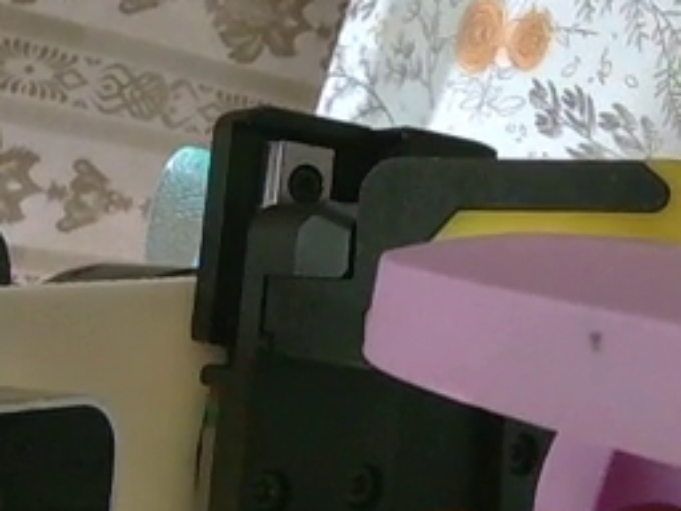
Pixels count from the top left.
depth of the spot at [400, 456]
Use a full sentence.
In this image, the depth of the spot at [400, 456] is roughly 15.1 cm.
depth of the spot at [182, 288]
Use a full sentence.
In this image, the depth of the spot at [182, 288] is roughly 15.3 cm.
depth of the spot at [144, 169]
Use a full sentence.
In this image, the depth of the spot at [144, 169] is roughly 69.1 cm.
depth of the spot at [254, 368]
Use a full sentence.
In this image, the depth of the spot at [254, 368] is roughly 14.1 cm.
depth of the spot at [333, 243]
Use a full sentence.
In this image, the depth of the spot at [333, 243] is roughly 13.1 cm.
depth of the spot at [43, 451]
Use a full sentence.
In this image, the depth of the spot at [43, 451] is roughly 11.3 cm.
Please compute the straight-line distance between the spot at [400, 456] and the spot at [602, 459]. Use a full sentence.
A string stretched from the spot at [400, 456] to the spot at [602, 459] would measure 5.3 cm.
